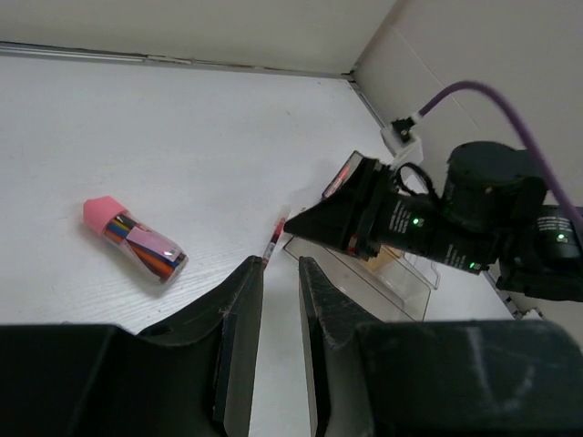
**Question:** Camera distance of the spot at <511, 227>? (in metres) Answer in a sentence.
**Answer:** The spot at <511, 227> is at a depth of 0.297m.

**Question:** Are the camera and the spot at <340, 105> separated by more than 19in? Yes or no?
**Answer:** yes

